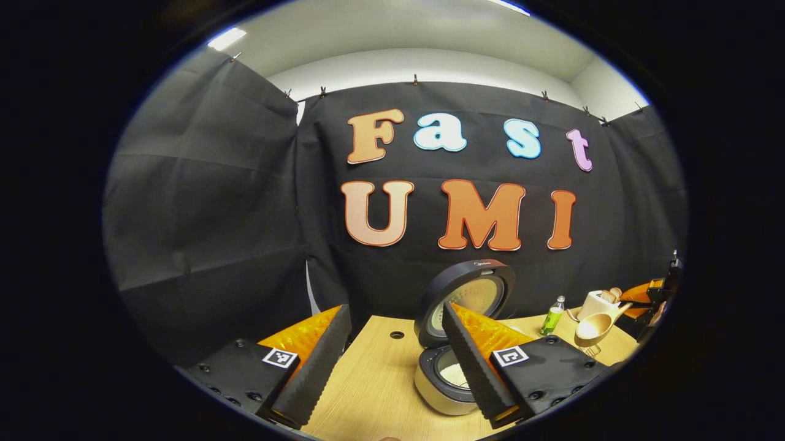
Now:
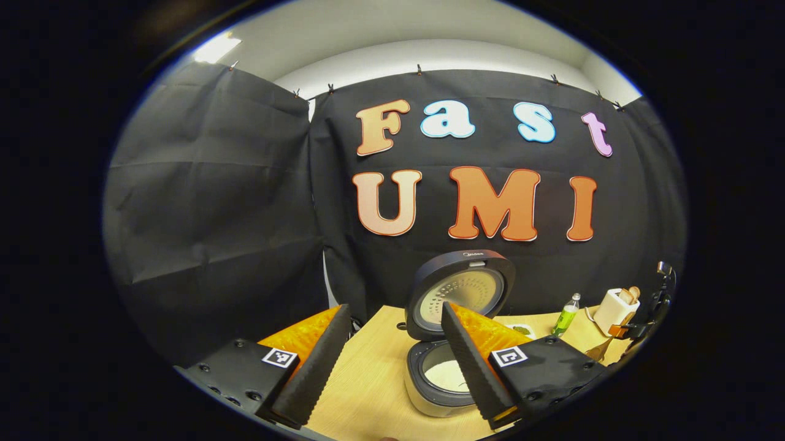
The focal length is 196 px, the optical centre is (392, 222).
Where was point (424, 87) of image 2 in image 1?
[418, 98]
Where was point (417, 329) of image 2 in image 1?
[427, 336]
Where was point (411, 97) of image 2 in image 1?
[405, 107]
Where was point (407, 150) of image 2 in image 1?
[399, 160]
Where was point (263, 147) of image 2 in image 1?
[251, 148]
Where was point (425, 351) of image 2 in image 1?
[437, 354]
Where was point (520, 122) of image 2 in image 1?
[509, 138]
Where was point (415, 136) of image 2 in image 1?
[408, 147]
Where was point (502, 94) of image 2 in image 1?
[494, 109]
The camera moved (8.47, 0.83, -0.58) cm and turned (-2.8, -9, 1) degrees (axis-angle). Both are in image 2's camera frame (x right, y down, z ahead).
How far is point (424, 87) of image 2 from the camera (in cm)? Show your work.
Same point in image 1: (418, 98)
Lens distortion: too large to triangulate
Depth by eye ~ 74.1 cm
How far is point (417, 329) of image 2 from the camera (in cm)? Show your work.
Same point in image 1: (427, 336)
Lens distortion: too large to triangulate
Depth by eye ~ 35.3 cm
